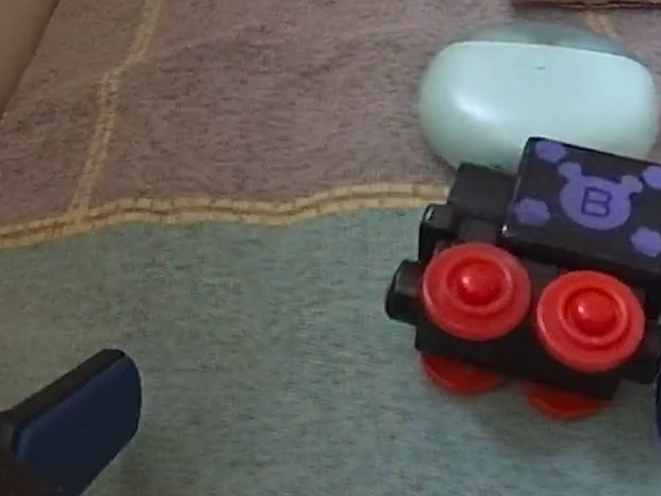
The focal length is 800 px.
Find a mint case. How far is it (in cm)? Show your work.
Location: (538, 106)
Edge pixels: (416, 104), (656, 83)
Apparent size = sqrt((656 - 416)^2 + (104 - 83)^2) = 241 px
Actual size ≈ 6.0 cm
Depth = focal length * actual size / apparent size = 800 * 6.0 / 241 = 19.9 cm
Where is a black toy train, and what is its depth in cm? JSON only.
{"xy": [543, 277], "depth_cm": 14.7}
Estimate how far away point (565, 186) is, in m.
0.156
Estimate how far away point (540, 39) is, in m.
0.220
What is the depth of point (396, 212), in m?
0.193
